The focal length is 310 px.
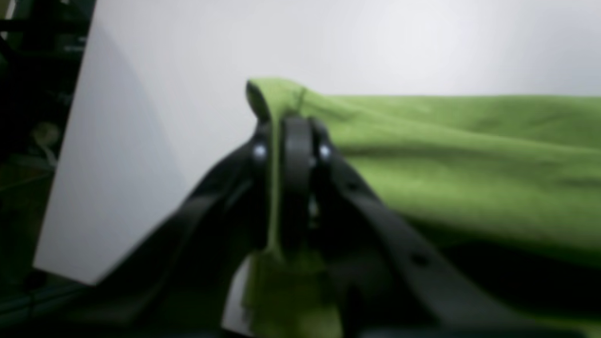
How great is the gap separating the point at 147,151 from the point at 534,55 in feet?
0.800

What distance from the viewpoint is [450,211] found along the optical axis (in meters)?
0.151

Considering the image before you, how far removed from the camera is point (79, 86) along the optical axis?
0.249m

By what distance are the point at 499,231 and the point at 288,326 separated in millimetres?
114

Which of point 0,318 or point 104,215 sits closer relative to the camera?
point 104,215

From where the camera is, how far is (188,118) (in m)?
0.216

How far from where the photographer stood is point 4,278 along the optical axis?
1203mm

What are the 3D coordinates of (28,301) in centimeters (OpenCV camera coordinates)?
(-43.6, 21.3, 47.5)

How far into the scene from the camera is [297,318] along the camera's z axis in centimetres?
16.8

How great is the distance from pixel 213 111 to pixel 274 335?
0.474ft

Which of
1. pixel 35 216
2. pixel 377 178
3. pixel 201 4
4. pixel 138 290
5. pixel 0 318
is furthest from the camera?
pixel 35 216

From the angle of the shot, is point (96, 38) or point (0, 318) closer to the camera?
point (96, 38)

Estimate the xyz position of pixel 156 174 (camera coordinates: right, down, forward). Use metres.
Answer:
(-0.103, 0.004, 0.216)

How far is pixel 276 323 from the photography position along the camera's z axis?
0.170 meters

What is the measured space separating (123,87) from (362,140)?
0.193 metres

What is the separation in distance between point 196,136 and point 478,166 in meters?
0.170

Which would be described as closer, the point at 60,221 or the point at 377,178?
the point at 377,178

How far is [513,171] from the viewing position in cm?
15.2

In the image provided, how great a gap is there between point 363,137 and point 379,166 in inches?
0.68

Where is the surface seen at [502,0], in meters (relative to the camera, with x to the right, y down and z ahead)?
(0.111, -0.093, 0.173)

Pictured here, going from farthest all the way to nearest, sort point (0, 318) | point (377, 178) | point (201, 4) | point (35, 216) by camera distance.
point (35, 216)
point (0, 318)
point (201, 4)
point (377, 178)

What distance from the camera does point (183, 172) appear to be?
21.0cm

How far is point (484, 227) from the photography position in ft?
0.487
